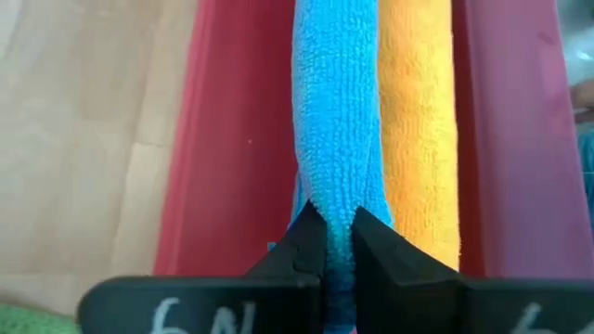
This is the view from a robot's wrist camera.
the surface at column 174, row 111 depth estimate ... 13.3 cm
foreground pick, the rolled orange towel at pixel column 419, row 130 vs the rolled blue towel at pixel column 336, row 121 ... The rolled blue towel
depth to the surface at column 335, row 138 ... 9.3 cm
